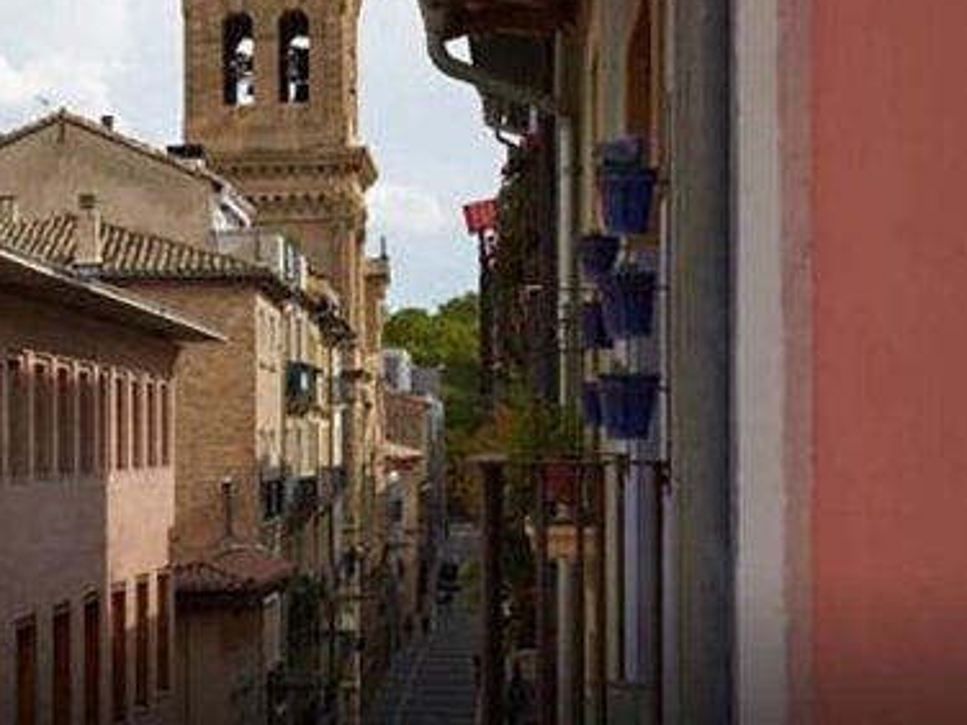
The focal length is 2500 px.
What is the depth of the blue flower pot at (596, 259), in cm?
610.0
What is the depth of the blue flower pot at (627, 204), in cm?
539.1
